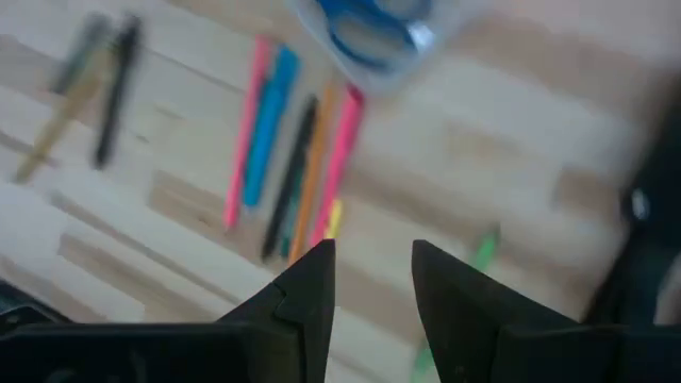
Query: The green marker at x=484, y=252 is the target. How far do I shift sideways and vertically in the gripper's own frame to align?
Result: 9.8 cm to the right, 7.9 cm down
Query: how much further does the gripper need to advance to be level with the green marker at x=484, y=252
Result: 13.5 cm
